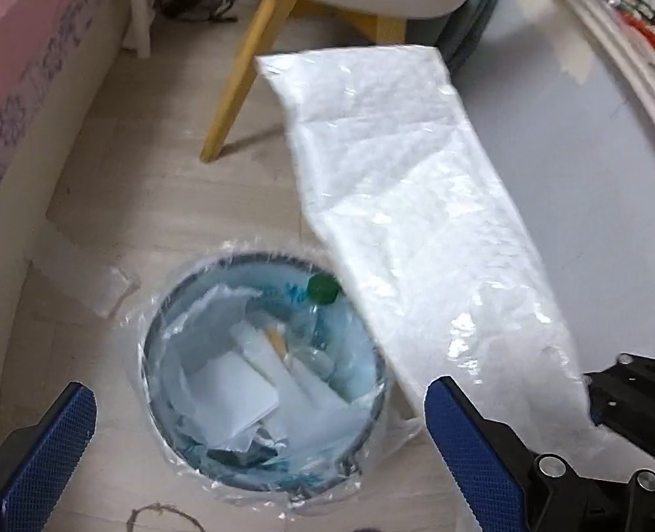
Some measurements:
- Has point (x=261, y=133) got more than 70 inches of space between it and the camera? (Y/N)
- N
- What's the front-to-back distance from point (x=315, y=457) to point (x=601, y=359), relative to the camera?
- 2.6 inches
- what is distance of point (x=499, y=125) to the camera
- 28.7 inches
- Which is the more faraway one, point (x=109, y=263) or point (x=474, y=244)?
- point (x=109, y=263)
